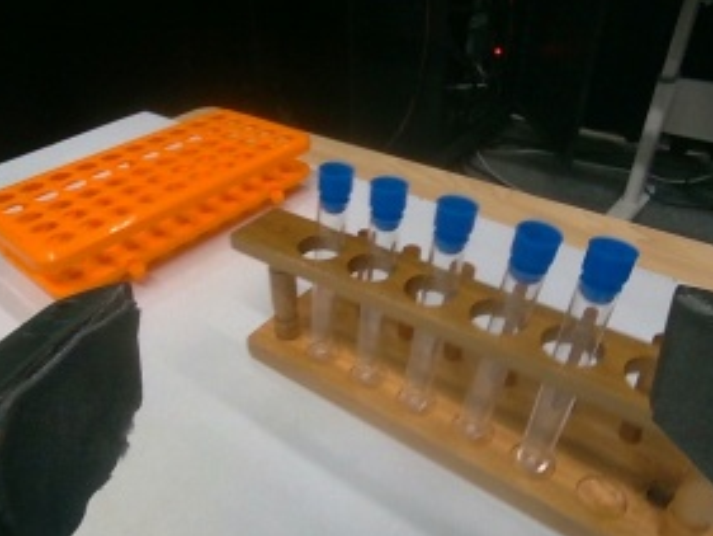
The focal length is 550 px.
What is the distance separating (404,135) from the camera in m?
1.67

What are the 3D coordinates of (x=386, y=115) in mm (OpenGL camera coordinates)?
(89, 452, -1645)

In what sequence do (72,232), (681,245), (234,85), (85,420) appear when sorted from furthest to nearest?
(234,85) → (681,245) → (72,232) → (85,420)

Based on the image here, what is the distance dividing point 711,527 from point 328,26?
5.063 ft

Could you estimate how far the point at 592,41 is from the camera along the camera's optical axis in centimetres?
149.5

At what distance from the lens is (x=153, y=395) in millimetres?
300

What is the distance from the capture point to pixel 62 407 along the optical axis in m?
0.07

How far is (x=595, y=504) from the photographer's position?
229 mm

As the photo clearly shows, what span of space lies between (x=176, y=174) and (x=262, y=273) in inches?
4.21

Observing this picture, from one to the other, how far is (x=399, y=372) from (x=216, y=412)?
10.0cm

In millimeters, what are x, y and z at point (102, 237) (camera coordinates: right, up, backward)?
(-163, 20, -347)

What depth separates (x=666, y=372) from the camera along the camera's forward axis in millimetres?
86

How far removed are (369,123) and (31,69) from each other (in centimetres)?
89.8

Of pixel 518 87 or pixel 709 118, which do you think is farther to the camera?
pixel 518 87

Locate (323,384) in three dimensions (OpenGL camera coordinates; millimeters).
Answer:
(-18, -62, -291)

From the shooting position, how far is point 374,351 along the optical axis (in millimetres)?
276

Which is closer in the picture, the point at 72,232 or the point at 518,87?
the point at 72,232

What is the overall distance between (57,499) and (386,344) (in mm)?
248

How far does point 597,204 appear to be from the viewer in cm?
173.7

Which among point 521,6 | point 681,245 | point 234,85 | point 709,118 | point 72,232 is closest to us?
point 72,232

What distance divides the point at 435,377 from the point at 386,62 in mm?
1414

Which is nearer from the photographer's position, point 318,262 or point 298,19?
point 318,262

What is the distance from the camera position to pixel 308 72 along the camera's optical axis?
1.63 meters
